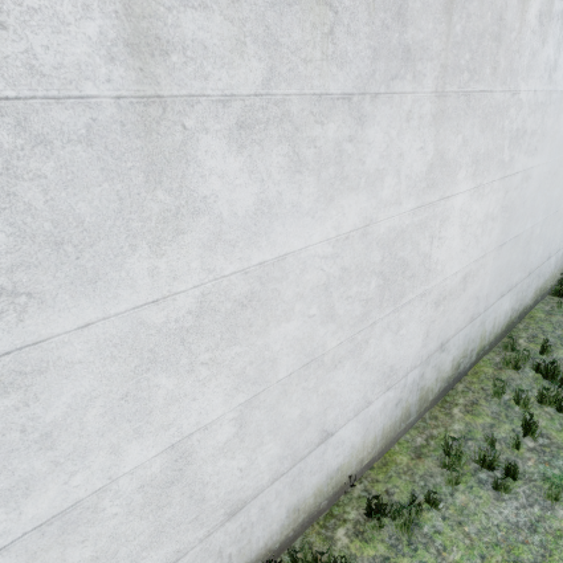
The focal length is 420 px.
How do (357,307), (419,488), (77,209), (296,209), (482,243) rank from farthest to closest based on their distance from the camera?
1. (482,243)
2. (419,488)
3. (357,307)
4. (296,209)
5. (77,209)

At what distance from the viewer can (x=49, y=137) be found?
241cm

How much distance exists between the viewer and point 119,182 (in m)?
2.72

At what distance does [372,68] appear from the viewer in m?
3.75

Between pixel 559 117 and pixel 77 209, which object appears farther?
pixel 559 117

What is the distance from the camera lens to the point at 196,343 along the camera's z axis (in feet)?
11.7

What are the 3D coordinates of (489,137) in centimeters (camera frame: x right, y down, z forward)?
(306, -213, 572)

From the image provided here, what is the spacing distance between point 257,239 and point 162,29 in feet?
5.39

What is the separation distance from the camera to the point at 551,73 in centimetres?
651

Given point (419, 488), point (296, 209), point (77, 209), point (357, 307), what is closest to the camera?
point (77, 209)

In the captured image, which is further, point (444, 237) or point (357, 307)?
point (444, 237)

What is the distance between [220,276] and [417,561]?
4459 millimetres

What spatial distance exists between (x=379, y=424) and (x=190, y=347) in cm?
382

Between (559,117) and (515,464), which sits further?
(559,117)

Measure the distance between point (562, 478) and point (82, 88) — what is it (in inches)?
297

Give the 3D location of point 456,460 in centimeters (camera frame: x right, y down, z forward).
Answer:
(260, 262, 624)

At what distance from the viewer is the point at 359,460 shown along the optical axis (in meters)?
6.20

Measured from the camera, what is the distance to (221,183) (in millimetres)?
3179

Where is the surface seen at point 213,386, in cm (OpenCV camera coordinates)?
(-55, 88, 384)

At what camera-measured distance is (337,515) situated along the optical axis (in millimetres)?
5925

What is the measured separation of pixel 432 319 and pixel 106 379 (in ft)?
15.6

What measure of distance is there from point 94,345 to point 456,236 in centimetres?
498

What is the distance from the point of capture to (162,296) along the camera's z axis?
10.5 feet
